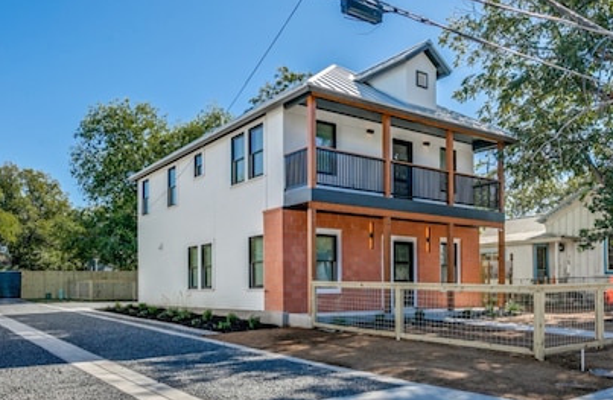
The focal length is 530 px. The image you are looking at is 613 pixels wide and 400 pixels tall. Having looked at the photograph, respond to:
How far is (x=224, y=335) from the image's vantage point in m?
11.0

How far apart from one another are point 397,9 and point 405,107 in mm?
6343

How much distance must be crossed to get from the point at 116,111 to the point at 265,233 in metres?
22.2

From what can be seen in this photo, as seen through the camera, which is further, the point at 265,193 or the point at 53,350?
the point at 265,193

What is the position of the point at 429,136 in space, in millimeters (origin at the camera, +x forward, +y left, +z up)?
(16084, -3692, 1889)

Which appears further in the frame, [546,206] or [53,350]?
[546,206]

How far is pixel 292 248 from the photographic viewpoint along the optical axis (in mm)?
12762

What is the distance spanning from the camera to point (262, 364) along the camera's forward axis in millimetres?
7683

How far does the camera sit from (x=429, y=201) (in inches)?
578

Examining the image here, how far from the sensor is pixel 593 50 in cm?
1438

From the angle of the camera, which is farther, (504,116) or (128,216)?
(128,216)

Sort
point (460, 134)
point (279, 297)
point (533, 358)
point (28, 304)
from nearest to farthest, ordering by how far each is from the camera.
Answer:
point (533, 358), point (279, 297), point (460, 134), point (28, 304)

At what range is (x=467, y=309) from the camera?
47.9 ft

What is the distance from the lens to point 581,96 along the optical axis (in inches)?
616

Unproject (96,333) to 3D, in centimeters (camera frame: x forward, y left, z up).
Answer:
(1138, 468, -299)

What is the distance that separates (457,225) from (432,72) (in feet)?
16.1

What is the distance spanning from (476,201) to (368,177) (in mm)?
4644

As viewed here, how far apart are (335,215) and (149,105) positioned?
22545 mm

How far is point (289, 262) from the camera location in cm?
1262

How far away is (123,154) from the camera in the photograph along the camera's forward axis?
103 ft

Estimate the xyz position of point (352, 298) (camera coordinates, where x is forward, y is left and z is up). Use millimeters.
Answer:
(13290, -1162, -2534)

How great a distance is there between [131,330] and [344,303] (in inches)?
206

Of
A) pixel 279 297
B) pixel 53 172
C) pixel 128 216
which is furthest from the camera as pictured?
pixel 53 172
